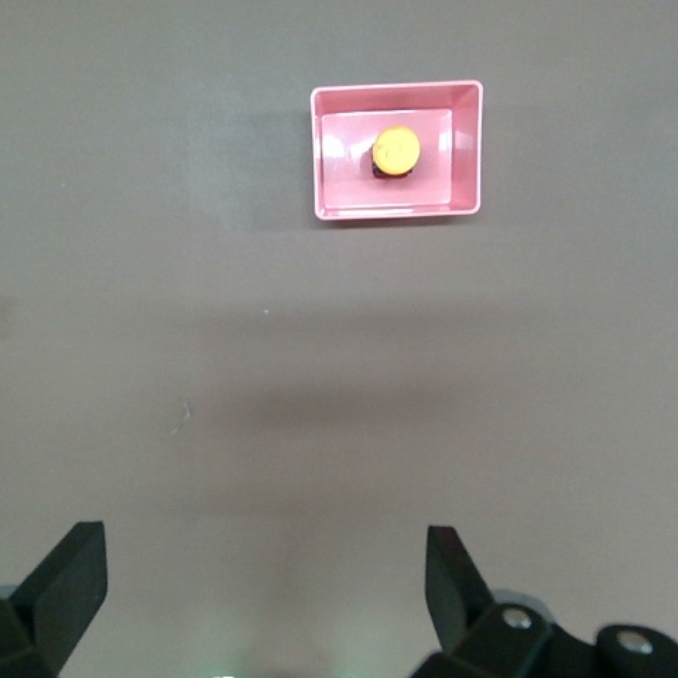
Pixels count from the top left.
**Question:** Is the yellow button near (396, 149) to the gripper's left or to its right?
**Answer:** right

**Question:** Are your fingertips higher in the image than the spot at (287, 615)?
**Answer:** yes

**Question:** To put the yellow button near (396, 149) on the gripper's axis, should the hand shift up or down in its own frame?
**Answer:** up

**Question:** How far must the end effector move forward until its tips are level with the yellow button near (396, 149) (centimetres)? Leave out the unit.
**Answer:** 31.0

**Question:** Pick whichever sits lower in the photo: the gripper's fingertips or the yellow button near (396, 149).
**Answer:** the gripper's fingertips

